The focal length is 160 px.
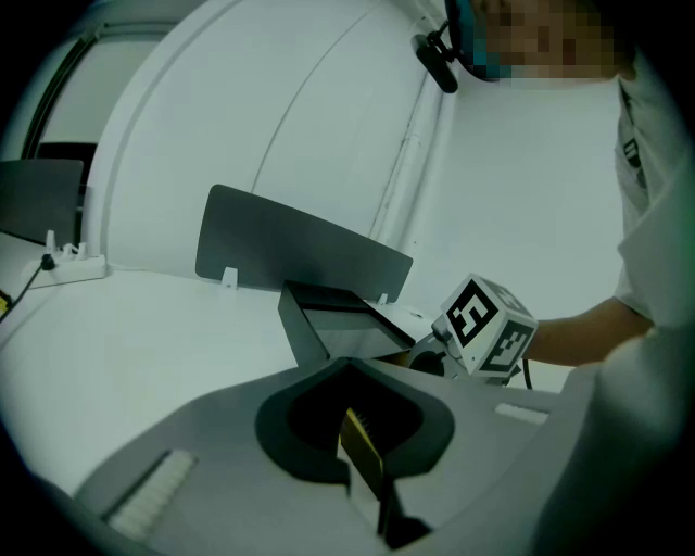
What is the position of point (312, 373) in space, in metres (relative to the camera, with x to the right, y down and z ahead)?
(-0.020, 0.054, 0.083)

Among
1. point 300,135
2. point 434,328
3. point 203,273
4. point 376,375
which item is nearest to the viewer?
point 376,375

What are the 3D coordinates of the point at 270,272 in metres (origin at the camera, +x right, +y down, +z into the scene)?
(-0.219, -0.014, 0.441)

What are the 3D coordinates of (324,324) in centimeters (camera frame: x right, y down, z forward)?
(-4.3, 8.5, 28.5)

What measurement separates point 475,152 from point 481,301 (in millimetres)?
1139

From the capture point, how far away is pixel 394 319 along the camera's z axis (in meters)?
0.612

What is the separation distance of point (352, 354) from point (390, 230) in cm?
56.6

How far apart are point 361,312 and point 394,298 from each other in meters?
0.446

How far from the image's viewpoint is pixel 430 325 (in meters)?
0.703

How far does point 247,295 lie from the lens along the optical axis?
39.0 centimetres

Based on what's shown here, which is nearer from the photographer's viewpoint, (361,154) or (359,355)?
(359,355)

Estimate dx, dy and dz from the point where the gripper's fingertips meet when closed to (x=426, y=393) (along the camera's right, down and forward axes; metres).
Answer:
(0.023, -0.007, -0.057)

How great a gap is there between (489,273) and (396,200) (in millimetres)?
564

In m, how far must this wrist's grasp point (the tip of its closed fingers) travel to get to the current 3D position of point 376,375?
0.032

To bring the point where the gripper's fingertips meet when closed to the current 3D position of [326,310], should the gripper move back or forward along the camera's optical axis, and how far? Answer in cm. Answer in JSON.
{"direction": "forward", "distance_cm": 22.8}

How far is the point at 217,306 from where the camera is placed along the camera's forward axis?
29.5cm

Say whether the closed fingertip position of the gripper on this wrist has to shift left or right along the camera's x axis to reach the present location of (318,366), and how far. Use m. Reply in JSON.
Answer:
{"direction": "left", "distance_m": 0.026}

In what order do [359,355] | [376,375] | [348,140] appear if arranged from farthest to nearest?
[348,140] > [359,355] > [376,375]

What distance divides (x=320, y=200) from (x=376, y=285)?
15.94 inches

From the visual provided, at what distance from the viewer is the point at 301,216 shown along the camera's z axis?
0.429 metres

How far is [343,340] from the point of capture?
257mm

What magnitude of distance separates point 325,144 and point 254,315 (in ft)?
1.985

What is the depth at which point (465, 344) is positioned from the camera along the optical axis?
130 millimetres

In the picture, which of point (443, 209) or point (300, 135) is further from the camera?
point (443, 209)

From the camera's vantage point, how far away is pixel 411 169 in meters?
0.625

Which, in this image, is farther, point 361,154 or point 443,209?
point 443,209

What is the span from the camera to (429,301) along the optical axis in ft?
2.817
